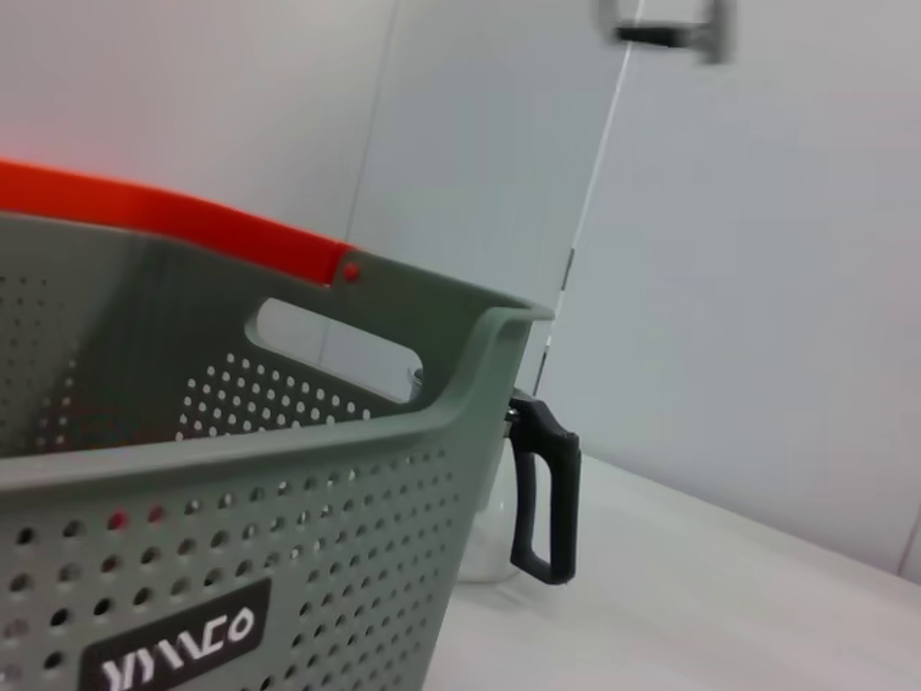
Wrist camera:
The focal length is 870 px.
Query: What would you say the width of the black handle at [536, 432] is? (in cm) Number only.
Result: 3.9
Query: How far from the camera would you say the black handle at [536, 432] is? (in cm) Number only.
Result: 53.1
